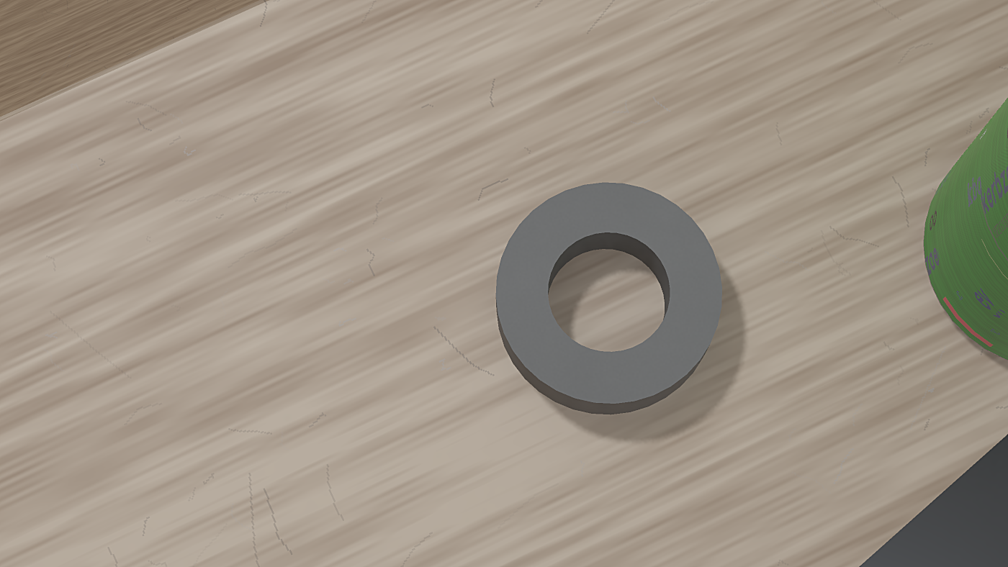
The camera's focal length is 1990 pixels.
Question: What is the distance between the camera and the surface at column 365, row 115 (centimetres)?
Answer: 55.3 centimeters

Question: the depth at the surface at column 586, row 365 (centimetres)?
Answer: 51.8 centimeters

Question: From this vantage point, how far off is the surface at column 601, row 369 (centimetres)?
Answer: 51.8 centimeters

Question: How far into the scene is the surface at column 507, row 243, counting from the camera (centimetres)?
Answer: 52.5 centimeters

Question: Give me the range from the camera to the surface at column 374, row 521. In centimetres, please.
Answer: 52.9 centimeters

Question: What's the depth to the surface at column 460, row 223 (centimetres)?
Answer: 54.6 centimeters

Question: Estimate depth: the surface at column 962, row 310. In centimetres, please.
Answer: 52.2 centimeters

